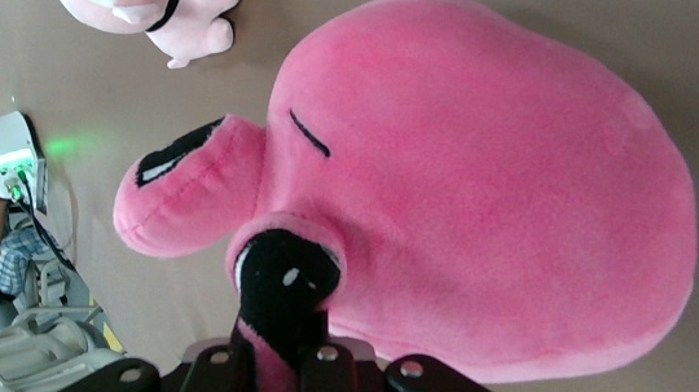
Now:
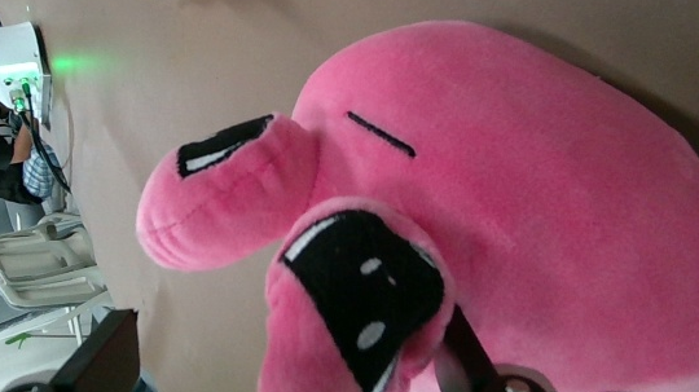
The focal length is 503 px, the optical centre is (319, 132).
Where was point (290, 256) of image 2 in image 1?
moved
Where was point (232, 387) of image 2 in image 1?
out of view
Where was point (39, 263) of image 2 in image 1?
[26, 361]
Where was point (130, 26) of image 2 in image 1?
[143, 98]
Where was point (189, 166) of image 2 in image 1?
moved
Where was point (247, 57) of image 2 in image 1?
hidden
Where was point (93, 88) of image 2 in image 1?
[102, 162]
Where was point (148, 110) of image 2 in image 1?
hidden
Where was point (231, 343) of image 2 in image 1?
hidden
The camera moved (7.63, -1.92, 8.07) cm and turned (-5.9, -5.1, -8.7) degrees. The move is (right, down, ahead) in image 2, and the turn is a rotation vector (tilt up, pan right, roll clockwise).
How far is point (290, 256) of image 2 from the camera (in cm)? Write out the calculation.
In image 1: it moved, so can't triangulate
Estimated depth ~ 11.8 cm
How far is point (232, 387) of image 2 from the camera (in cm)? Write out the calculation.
In image 1: out of view, so can't triangulate
Estimated depth ~ 59.0 cm
